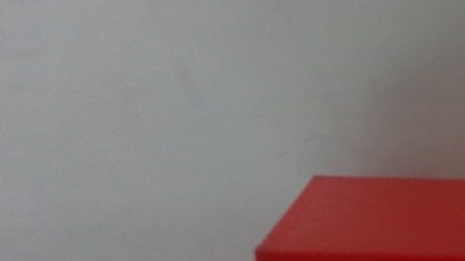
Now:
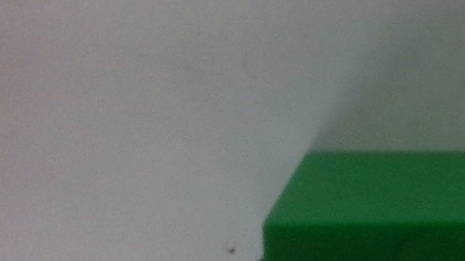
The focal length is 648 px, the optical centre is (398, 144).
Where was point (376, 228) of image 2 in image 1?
moved
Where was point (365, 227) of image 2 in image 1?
moved
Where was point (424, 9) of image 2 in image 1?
out of view
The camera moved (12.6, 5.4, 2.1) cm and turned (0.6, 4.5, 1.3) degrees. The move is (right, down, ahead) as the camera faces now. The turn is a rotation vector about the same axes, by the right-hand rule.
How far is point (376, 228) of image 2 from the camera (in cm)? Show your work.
Same point in image 1: it moved, so can't triangulate
Depth by eye ≈ 9.4 cm
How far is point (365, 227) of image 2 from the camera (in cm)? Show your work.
Same point in image 1: it moved, so can't triangulate
Depth by eye ≈ 9.3 cm
